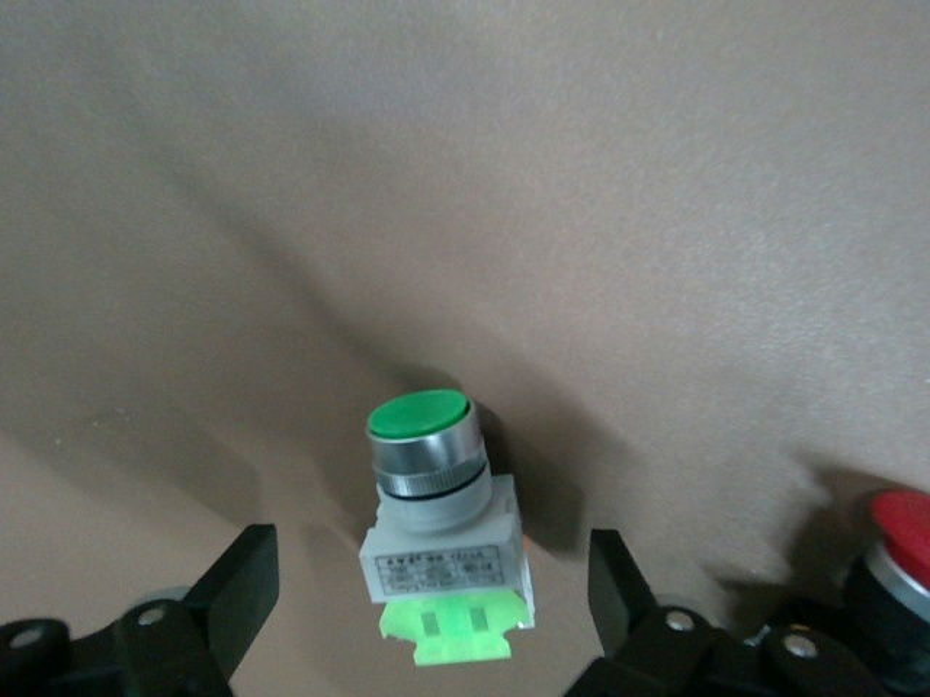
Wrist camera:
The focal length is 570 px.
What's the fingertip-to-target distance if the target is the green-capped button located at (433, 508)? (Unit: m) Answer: 0.049 m
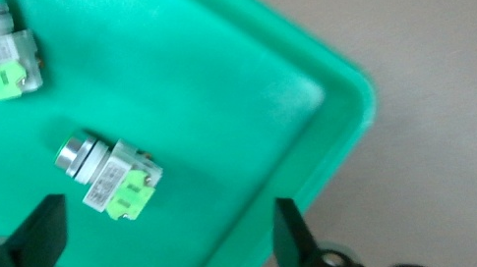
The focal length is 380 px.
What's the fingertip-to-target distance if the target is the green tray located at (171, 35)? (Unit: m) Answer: 0.118 m
